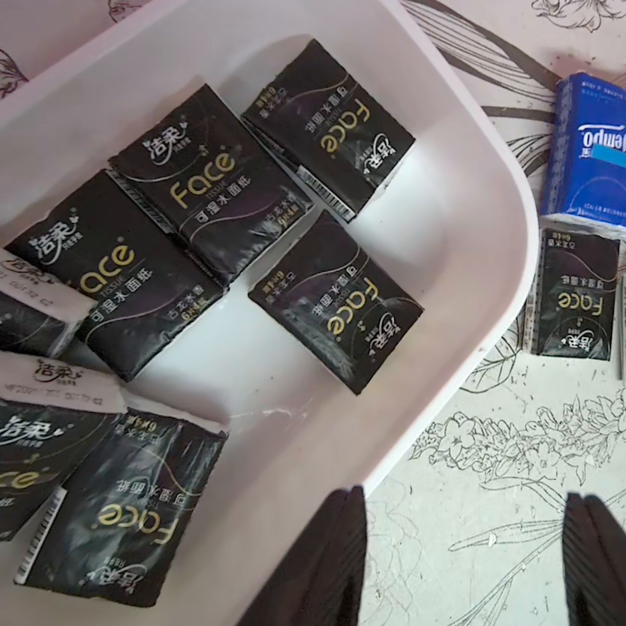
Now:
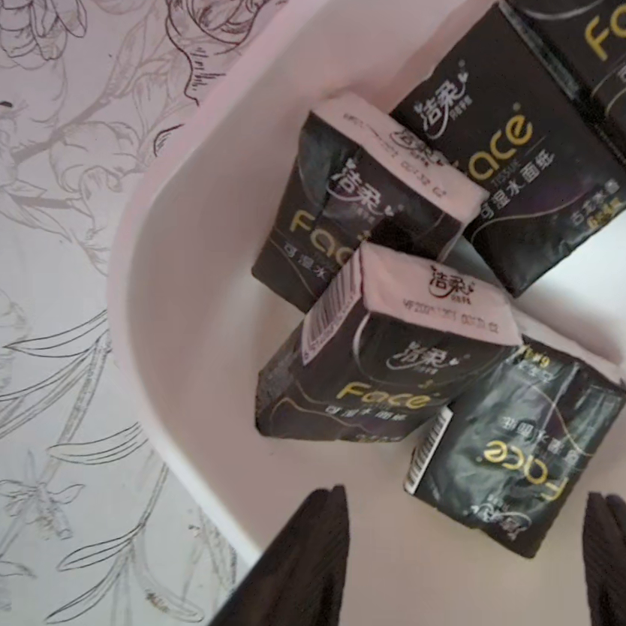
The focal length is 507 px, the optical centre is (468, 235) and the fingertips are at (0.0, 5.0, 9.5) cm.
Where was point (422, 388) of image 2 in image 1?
[28, 464]
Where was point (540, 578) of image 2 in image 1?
[162, 622]
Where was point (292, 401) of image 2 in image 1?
out of view
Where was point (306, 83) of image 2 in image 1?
out of view
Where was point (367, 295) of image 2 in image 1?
out of view
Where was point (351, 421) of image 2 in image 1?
out of view
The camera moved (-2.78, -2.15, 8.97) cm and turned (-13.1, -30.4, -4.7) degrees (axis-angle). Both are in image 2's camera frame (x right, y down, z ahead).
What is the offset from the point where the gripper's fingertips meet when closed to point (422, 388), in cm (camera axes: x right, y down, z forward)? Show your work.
Match in image 1: (28, 464)
Lens distortion: small
Without the rotation = (28, 464) rotated by (13.1, 30.4, 4.7) degrees = (378, 281)
Disparity in y = 281 - 388 = -107 px
Pixels from centre = 281 - 235 = 46 px
Depth = (focal length * move down - pixels from centre * move ahead) / disparity = (507 * (-2.15) - 46 * 8.97) / (-107) = (-1090.05 - 412.62) / (-107) = -1502.67 / (-107) = 14.0 cm
Right of the camera: about -1.3 cm
Down from the camera: about 4.0 cm
From the fingertips = (right, down, depth) - fingertips = (-1.3, 4.0, 14.0) - (0.0, 5.0, 9.5) = (-1.3, -1.0, 4.5) cm
Between the fingers? no
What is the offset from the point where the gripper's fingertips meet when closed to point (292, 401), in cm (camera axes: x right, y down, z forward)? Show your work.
Match in image 1: out of view, so can't triangulate
Depth: about 13.1 cm
Right of the camera: about -4.5 cm
Down from the camera: about 4.0 cm
From the fingertips = (right, down, depth) - fingertips = (-4.5, 4.0, 13.1) - (0.0, 5.0, 9.5) = (-4.5, -1.0, 3.6) cm
Between the fingers? no
